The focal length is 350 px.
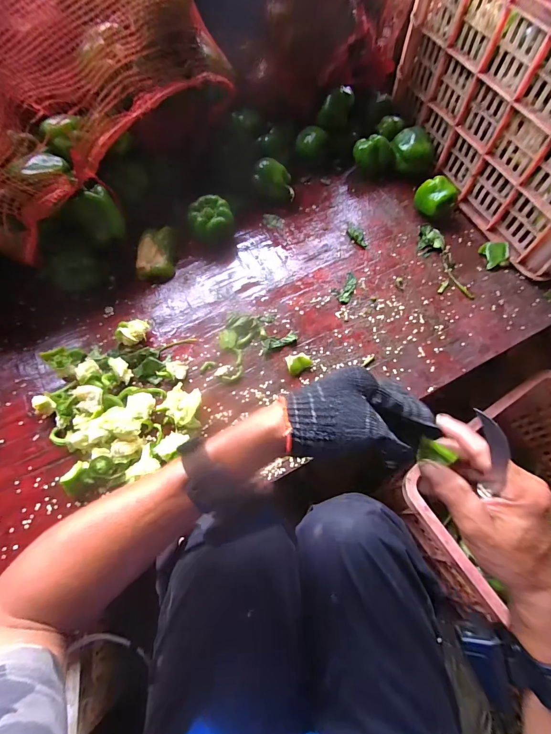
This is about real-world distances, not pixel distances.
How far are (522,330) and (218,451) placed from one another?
520 mm

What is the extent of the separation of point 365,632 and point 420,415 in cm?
24.7

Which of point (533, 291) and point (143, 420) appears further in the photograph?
point (533, 291)

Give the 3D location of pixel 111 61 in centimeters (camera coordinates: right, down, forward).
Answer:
(-21.7, -40.3, 45.6)

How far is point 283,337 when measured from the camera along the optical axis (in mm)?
538

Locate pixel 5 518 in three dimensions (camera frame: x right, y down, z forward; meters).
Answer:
(-0.344, 0.193, 0.440)

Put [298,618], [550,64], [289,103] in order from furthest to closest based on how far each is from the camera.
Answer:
[289,103], [550,64], [298,618]

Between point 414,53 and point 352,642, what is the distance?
91.1cm

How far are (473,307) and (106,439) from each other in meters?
0.59

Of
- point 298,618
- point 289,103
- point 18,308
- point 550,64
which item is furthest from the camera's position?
point 289,103

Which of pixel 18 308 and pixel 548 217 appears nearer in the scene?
pixel 548 217

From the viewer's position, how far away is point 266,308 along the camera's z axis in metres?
0.56

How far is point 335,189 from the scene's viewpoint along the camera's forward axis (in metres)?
0.67

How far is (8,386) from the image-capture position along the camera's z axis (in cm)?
51.0

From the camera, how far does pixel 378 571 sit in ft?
1.23

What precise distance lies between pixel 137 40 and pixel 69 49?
8.9cm

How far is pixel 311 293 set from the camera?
1.870 ft

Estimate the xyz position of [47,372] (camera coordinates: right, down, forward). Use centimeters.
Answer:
(-33.4, 0.9, 50.5)

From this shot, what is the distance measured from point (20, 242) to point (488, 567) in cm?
66.5

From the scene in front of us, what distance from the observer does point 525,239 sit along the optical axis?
557mm

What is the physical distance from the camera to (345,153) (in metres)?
0.69

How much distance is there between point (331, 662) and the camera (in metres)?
0.37

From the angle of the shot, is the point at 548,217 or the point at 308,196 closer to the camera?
the point at 548,217
